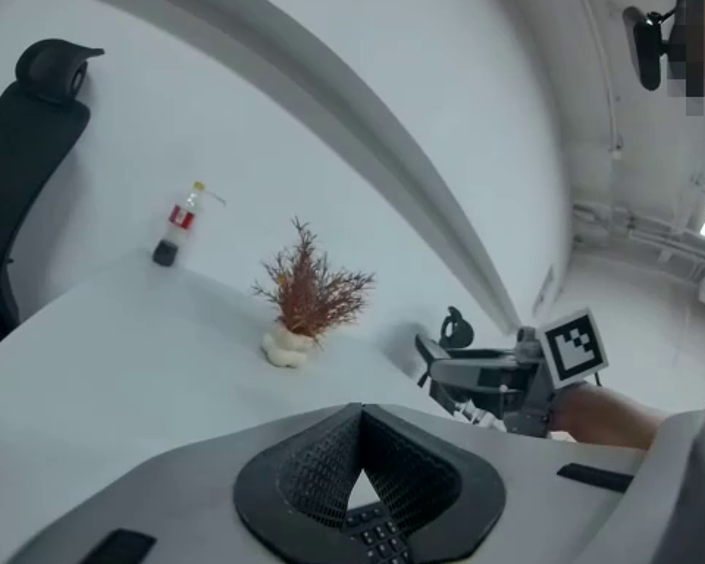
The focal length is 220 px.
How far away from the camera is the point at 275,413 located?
283mm

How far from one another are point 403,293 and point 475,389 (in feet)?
2.772

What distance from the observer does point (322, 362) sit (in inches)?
21.68

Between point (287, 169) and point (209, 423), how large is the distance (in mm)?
679

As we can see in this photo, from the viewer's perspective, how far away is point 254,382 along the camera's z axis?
1.061 ft

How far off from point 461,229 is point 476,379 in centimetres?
97.4

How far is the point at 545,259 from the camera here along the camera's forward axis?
5.493 feet

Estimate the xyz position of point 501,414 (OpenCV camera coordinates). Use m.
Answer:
(0.173, 0.151, 0.200)

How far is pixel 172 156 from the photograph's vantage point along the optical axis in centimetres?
47.1

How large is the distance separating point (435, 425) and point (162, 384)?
0.302 m

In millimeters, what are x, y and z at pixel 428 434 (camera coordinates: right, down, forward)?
(28, 56, 69)

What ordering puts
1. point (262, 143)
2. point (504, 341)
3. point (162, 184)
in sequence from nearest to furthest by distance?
point (162, 184) → point (262, 143) → point (504, 341)

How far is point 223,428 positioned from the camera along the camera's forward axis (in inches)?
8.12

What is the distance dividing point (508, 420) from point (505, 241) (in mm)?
1258

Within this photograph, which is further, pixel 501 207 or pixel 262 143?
pixel 501 207

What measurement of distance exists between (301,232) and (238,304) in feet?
1.030

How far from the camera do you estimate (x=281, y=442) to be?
0.062m

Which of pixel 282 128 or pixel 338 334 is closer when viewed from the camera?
pixel 282 128

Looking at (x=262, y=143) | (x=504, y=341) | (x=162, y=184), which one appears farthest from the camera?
(x=504, y=341)

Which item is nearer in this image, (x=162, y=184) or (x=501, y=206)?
(x=162, y=184)

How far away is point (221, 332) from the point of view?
40.3 centimetres

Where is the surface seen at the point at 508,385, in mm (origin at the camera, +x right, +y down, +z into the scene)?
(173, 112, 199)

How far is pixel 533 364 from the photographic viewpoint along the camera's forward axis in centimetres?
18.7
